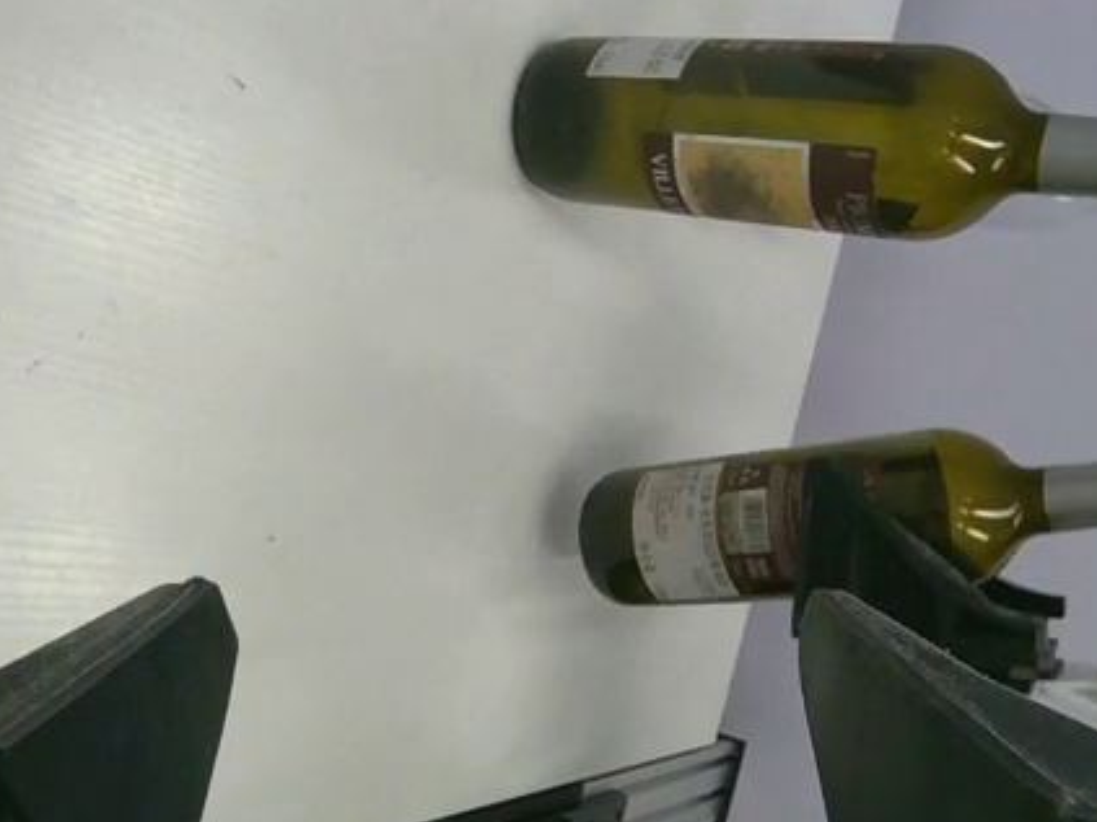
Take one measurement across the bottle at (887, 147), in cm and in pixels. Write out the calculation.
Actual size ≈ 7.0 cm
Edge pixels: (882, 233), (894, 45)
Apparent size = √((894 − 882)² + (233 − 45)²) = 188 px
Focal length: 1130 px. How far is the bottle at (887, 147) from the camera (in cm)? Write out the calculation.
Depth = focal length × actual size ÷ apparent size = 1130 × 7.0 ÷ 188 = 42.1 cm
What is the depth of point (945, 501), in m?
0.493
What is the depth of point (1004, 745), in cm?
8.9
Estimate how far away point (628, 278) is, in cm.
62.6
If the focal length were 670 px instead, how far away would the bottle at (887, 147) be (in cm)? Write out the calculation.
Depth = focal length × actual size ÷ apparent size = 670 × 7.0 ÷ 188 = 24.9 cm
